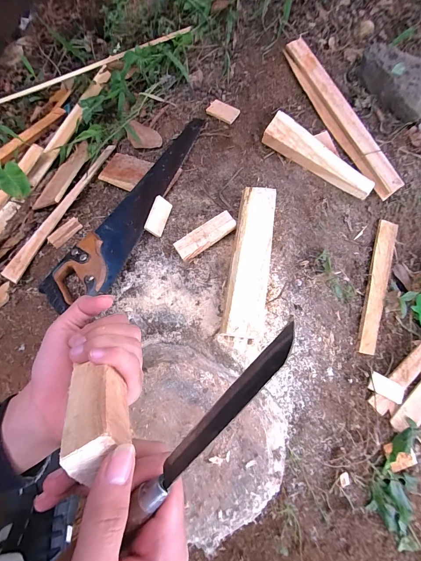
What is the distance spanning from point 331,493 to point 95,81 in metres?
1.233

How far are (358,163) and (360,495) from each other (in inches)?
25.54

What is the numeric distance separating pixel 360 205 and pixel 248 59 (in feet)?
1.392

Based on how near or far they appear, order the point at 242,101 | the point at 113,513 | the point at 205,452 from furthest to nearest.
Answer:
the point at 242,101 > the point at 205,452 > the point at 113,513

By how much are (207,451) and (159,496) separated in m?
0.174

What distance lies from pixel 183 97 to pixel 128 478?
0.765m

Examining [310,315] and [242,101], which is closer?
[310,315]

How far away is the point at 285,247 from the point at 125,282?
12.27 inches

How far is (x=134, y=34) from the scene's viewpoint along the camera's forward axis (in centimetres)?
78.4

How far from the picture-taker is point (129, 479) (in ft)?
0.493

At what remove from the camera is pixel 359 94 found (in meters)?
0.619

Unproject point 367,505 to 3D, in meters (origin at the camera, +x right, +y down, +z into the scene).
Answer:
(0.289, 0.413, 0.518)

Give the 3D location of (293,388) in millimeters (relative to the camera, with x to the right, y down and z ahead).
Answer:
(146, 189, 493)

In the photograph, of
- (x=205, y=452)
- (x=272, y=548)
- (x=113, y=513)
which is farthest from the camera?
(x=272, y=548)

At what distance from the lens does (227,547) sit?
46.5cm

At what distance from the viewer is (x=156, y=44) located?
711mm

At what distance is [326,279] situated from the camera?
1.770 ft

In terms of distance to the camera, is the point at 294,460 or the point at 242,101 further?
the point at 242,101

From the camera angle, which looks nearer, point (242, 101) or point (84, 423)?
point (84, 423)

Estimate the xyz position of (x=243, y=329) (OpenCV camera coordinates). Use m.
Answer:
(0.054, 0.079, 0.455)

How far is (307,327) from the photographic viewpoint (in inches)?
20.74

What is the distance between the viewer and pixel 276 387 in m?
0.483

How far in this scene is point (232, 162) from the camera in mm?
596
